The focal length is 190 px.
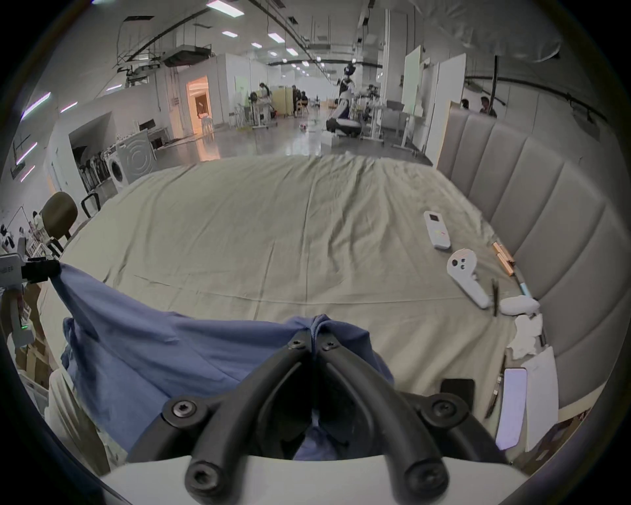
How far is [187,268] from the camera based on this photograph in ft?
1.068

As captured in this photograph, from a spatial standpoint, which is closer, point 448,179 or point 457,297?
point 457,297

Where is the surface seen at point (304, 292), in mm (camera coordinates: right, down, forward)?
(-19, 65, 301)

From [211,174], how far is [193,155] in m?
3.613

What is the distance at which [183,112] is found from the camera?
436.7 centimetres

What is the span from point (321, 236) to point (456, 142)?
0.745 metres

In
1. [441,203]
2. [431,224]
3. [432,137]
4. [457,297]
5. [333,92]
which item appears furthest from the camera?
[333,92]

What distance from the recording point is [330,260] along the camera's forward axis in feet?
1.148

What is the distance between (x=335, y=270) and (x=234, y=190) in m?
0.438

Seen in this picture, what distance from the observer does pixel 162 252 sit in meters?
0.353

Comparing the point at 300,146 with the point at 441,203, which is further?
the point at 300,146

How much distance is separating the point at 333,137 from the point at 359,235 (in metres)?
2.787

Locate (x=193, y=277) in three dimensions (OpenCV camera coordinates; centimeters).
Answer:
(-23.8, 4.8, 31.3)

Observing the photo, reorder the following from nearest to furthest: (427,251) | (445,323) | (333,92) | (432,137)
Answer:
1. (445,323)
2. (427,251)
3. (432,137)
4. (333,92)

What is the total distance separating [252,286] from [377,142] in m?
3.815

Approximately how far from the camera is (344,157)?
2.552 feet

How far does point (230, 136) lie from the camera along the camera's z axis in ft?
12.678

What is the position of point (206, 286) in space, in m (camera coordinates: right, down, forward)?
(-0.199, 0.061, 0.301)

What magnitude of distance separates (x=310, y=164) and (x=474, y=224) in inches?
25.01

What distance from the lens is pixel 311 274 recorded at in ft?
1.073

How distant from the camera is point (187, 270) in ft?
1.060

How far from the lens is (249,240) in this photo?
0.386 m

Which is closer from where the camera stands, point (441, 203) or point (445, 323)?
point (445, 323)
